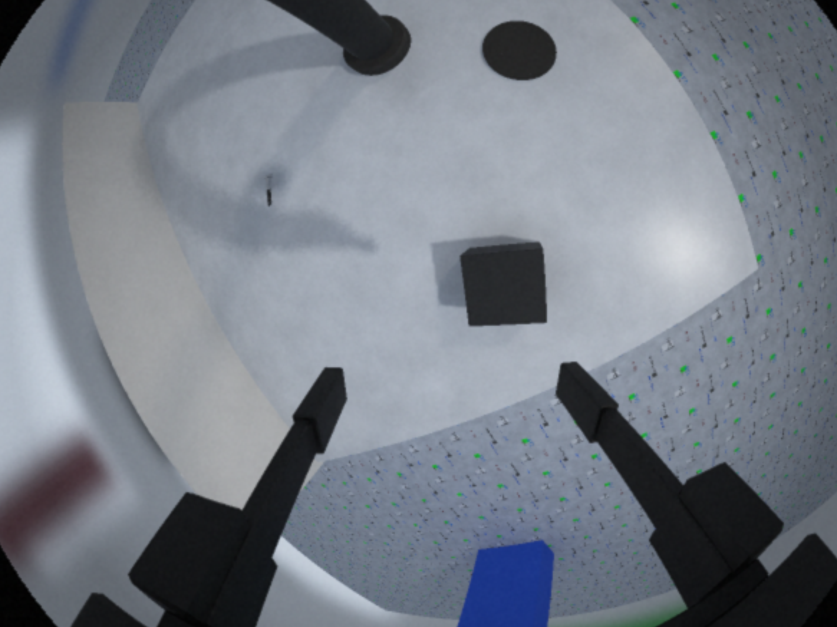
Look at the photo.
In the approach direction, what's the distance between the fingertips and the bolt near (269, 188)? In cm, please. 32.6 cm.
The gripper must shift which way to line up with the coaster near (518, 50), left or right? Right.
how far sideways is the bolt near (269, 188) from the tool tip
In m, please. 0.251 m to the left.
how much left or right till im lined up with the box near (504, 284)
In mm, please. 65 mm to the right.
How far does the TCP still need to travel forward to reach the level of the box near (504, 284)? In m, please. 0.184 m.
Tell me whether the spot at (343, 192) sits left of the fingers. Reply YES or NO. YES.
